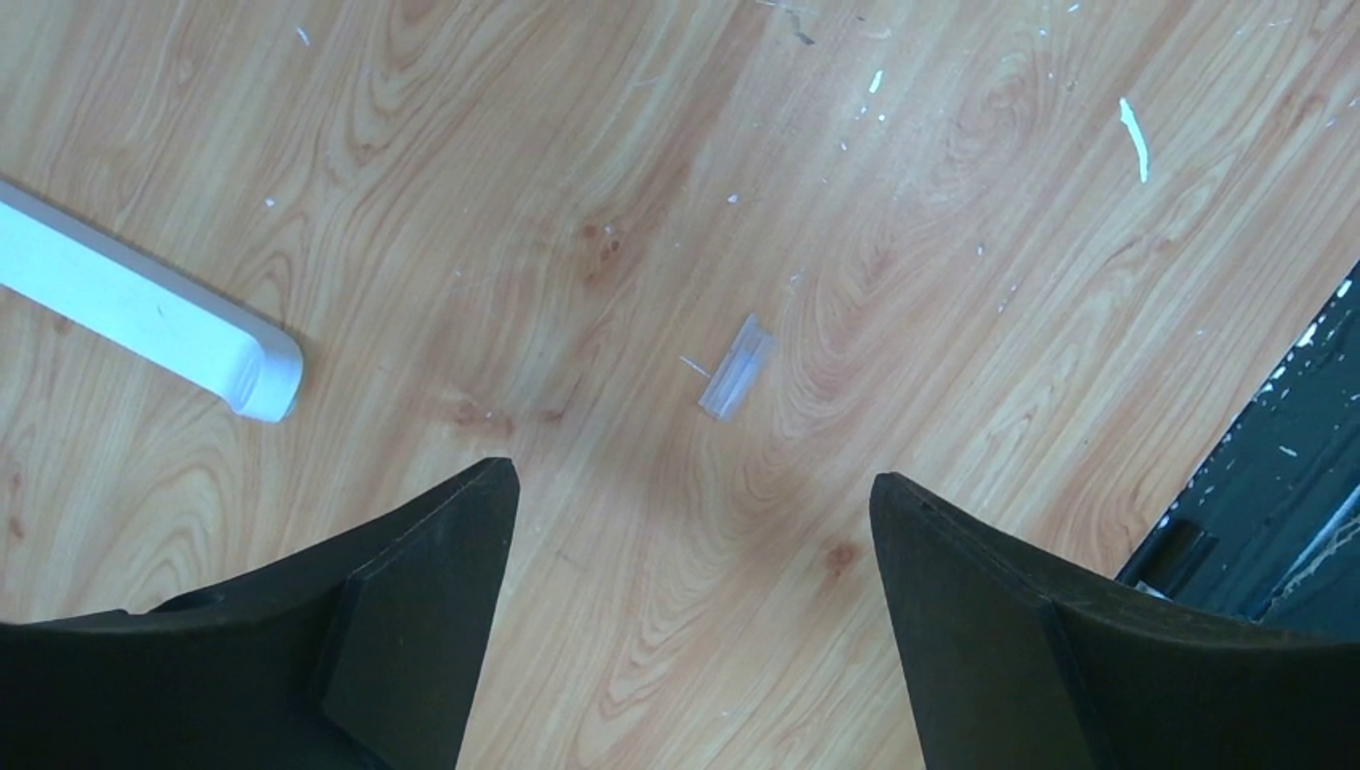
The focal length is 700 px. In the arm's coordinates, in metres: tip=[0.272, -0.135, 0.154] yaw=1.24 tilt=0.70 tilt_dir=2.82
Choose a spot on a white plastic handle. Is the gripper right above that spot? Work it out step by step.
White plastic handle: at (77, 271)
Where the gripper would land: (695, 376)
Gap right in the picture ≈ -0.233 m
Gap up in the picture ≈ 0.039 m
Picture right, in the arm's axes = (cos(yaw), sin(yaw)) = (cos(1.24), sin(1.24)) = (0.325, 0.946)
Picture up, in the arm's axes = (-sin(yaw), cos(yaw)) = (-0.946, 0.325)
Move = gap right * picture right + gap up * picture up = -0.233 * (0.325, 0.946) + 0.039 * (-0.946, 0.325) = (-0.113, -0.208) m
Target = tip + move = (0.272, -0.135) + (-0.113, -0.208) = (0.159, -0.343) m
Length of the move = sqrt((-0.113)^2 + (-0.208)^2) = 0.237 m
Lined up (within 0.02 m)? 0.237 >= 0.02, so no
